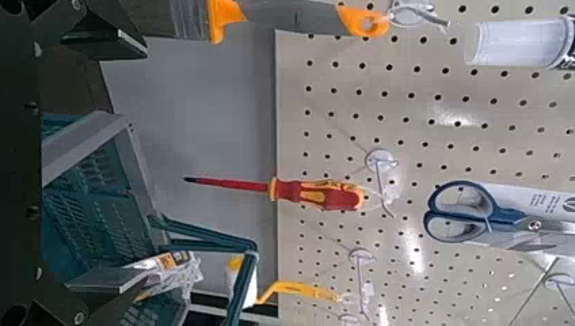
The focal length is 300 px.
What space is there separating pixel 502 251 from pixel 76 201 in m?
0.558

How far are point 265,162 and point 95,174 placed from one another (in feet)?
0.710

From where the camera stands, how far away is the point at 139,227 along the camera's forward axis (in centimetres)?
33.4

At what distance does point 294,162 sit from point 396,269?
24.6cm

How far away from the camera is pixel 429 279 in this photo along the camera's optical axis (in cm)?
46.8

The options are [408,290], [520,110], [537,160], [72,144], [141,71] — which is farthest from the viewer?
[408,290]

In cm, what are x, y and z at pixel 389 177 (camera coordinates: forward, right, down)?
(38.6, 13.2, 1.4)

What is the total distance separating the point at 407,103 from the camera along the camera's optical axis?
13.15 inches

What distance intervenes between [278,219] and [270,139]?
0.126 metres

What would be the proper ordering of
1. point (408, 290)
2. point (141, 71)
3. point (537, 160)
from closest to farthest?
point (537, 160)
point (141, 71)
point (408, 290)

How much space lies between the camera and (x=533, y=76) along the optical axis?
0.301m

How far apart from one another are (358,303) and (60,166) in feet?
1.638

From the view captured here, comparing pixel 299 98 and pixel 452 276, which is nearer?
pixel 299 98

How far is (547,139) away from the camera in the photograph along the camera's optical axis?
1.075 ft

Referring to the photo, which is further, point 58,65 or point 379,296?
point 379,296

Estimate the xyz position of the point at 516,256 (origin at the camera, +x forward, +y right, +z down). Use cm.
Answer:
(41.7, 32.4, 12.8)

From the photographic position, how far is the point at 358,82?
13.04 inches

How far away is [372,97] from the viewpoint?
0.337 meters

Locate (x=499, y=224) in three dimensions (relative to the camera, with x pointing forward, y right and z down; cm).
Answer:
(29.0, 20.9, 5.8)

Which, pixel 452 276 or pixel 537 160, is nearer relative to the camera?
pixel 537 160

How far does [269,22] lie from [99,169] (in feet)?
0.717

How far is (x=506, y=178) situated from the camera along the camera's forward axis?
359 millimetres

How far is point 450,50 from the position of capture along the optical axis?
29.9 cm
